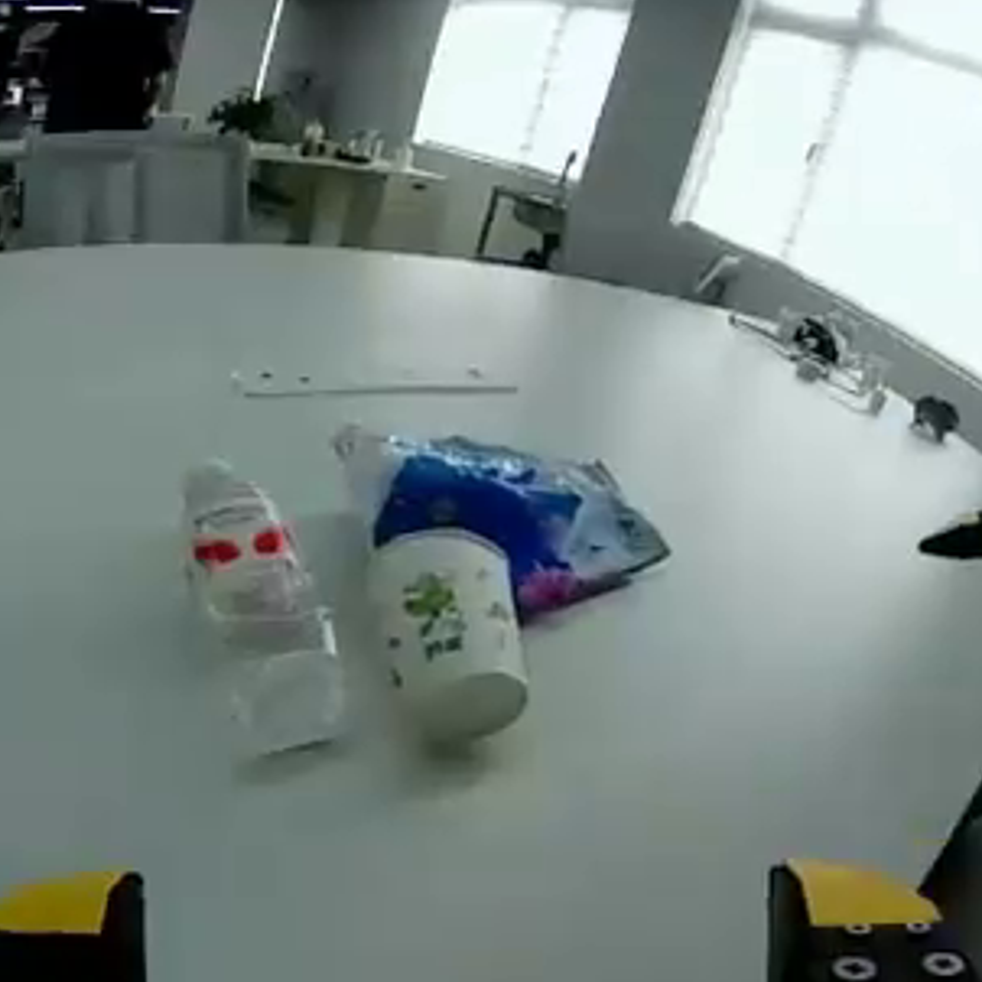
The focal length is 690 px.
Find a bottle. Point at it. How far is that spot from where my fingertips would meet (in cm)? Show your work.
Where the fingertips would meet: at (444, 841), depth ~ 12.4 cm
Bottle: at (255, 586), depth ~ 28.2 cm
Forward = object depth - fingertip depth = 28.2 - 12.4 = 15.8 cm
Right of the fingertips ~ -8.3 cm
Down from the fingertips ~ -4.6 cm
Total distance = sqrt(forward**2 + right**2 + down**2) = sqrt(15.8**2 + (-8.3)**2 + (-4.6)**2) = 18.4 cm
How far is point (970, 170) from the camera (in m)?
1.60
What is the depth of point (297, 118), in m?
3.00
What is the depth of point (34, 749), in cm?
24.1
